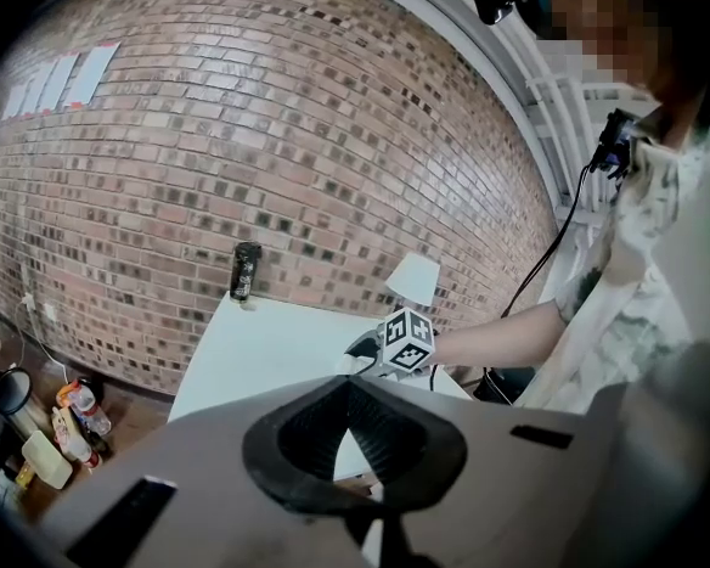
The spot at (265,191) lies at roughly 55cm from the camera.
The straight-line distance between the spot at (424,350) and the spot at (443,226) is 83cm.
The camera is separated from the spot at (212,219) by 51cm.
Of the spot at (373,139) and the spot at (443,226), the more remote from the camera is the spot at (443,226).
